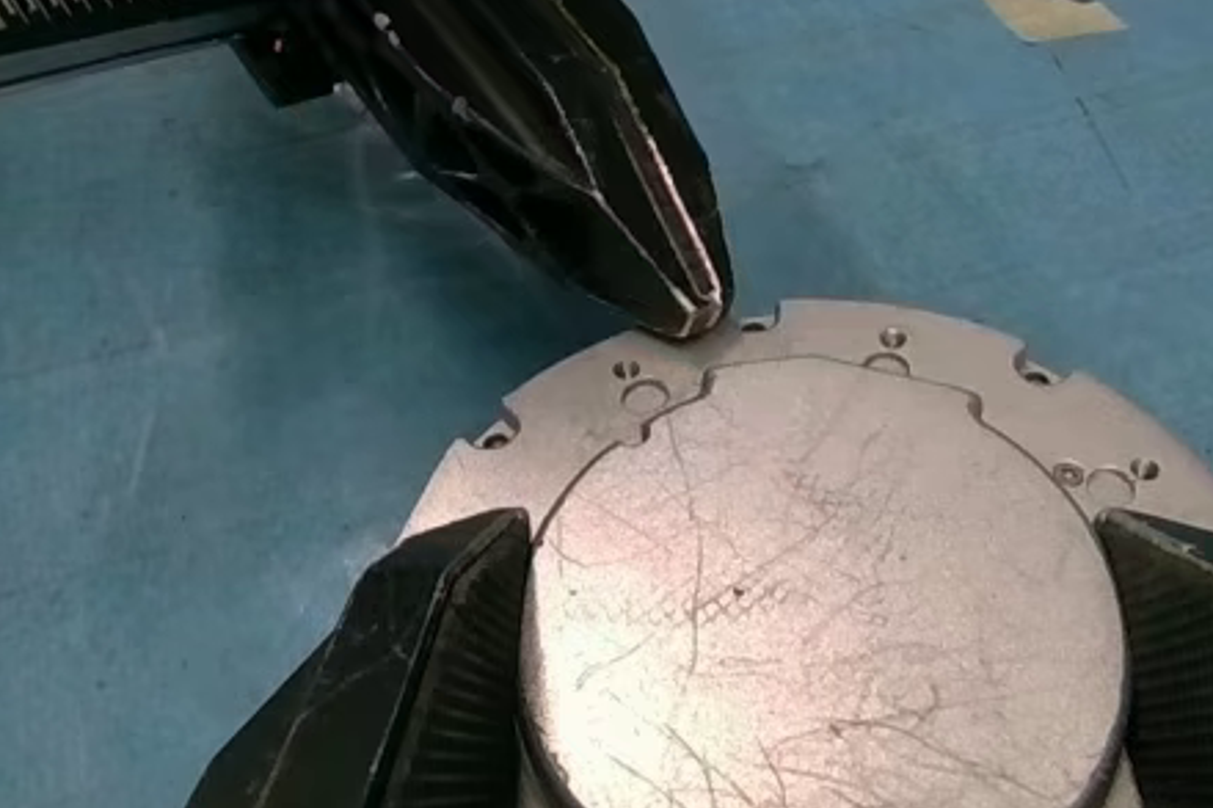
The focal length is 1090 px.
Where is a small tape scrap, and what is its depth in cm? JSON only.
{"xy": [1046, 9], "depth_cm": 23.4}
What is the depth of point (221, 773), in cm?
6.7
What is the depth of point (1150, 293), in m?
0.179
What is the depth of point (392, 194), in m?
0.198
